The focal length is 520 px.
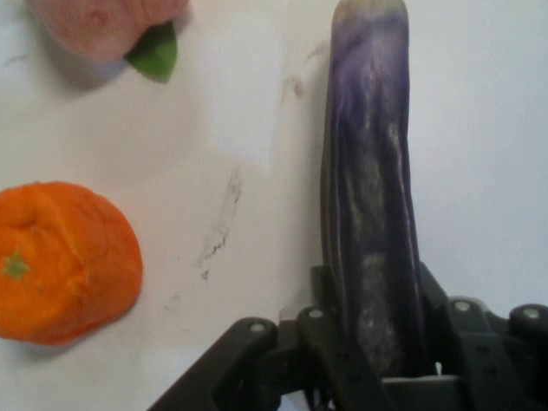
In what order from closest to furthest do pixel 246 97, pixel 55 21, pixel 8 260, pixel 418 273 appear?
1. pixel 418 273
2. pixel 8 260
3. pixel 55 21
4. pixel 246 97

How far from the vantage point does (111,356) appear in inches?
8.84

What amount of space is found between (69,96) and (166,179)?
60 mm

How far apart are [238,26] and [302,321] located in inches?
6.33

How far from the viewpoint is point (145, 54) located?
9.59 inches

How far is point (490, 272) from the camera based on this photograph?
22.5cm

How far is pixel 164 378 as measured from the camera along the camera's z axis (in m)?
0.223

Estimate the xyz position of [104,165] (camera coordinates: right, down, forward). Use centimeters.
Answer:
(-7.6, -1.8, 23.7)

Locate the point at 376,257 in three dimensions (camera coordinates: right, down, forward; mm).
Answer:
(30, 16, 156)

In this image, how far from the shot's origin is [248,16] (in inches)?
9.67

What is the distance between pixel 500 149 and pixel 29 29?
0.729ft

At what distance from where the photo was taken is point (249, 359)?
123 millimetres

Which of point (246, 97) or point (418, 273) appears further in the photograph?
point (246, 97)

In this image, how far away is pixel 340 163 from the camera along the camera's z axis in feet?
0.542

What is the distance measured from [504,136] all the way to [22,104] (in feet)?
0.712

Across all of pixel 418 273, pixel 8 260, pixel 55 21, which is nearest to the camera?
pixel 418 273

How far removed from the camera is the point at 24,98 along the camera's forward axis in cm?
24.2

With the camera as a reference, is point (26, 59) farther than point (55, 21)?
Yes

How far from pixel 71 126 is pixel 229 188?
0.254 ft

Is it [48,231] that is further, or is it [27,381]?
[27,381]

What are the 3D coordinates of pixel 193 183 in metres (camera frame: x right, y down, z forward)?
(-0.036, -0.010, 0.235)

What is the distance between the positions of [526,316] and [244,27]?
173 mm

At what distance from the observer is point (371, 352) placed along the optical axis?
0.489 ft
